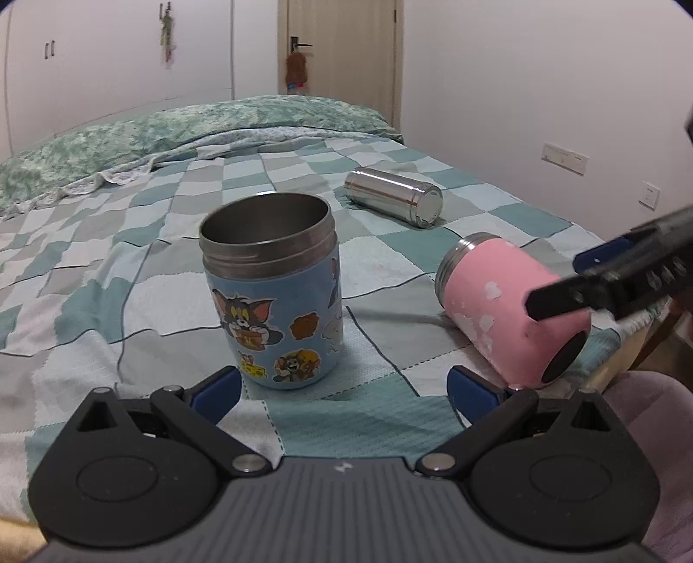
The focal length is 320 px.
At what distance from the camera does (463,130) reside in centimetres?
174.9

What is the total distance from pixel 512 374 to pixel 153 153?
3.305ft

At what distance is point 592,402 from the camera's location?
73 millimetres

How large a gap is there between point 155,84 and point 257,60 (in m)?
0.679

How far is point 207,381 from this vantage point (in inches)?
4.50

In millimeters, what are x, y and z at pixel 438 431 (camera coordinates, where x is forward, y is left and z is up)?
(168, -54, -82)

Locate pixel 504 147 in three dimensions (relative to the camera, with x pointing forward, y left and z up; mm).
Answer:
(1499, -872, 779)

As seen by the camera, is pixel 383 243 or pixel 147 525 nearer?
pixel 147 525

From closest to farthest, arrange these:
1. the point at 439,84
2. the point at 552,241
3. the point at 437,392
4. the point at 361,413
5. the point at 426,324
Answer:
1. the point at 361,413
2. the point at 437,392
3. the point at 426,324
4. the point at 552,241
5. the point at 439,84

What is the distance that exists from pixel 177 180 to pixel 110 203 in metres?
0.168

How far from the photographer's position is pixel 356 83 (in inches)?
78.17

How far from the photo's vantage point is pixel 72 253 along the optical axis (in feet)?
1.233

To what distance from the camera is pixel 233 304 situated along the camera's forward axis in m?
0.165

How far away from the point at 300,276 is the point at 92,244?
45.8 centimetres

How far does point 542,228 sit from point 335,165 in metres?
0.464

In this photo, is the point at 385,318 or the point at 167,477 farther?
the point at 385,318

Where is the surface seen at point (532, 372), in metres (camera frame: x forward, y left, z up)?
(0.175, -0.117, -0.052)

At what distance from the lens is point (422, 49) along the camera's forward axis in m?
1.786

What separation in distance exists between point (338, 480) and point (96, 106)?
93.68 inches

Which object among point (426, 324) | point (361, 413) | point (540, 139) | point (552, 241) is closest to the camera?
point (361, 413)

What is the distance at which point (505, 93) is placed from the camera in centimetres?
135.3

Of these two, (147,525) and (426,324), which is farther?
(426,324)

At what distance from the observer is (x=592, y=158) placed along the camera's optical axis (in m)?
1.022
